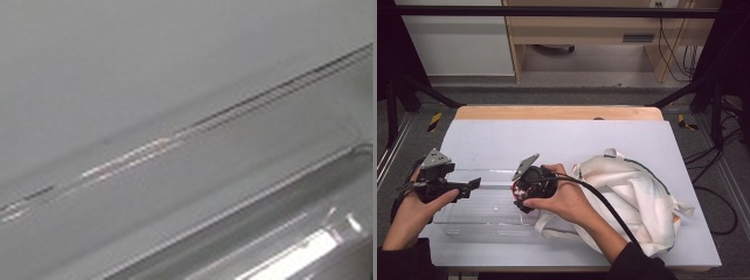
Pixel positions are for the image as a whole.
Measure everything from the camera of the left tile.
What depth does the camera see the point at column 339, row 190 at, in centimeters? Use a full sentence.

The distance from the camera to the point at column 339, row 190 is 27.2 centimeters.

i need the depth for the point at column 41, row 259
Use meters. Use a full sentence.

The range from the camera to the point at column 41, row 259 is 0.220 meters.

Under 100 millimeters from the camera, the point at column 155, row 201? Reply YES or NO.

NO.

